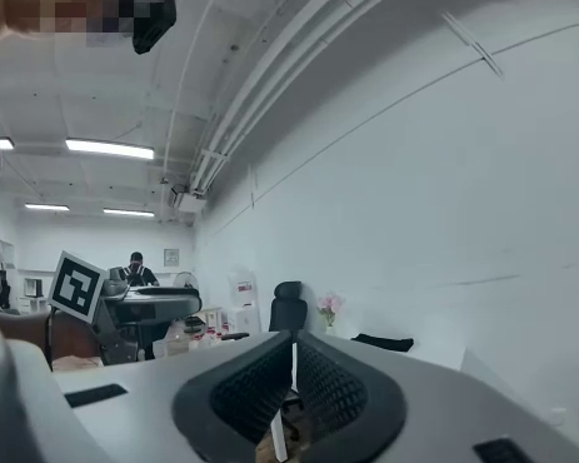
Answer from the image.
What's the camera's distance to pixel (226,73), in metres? Around 1.948 m.
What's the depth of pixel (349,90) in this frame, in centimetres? Around 123.6 cm.
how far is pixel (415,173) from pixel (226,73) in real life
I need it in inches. Around 97.0 in.
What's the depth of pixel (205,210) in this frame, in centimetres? Around 456.2 cm.
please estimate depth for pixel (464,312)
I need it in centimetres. Around 61.6 cm.
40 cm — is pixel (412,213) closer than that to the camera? No.
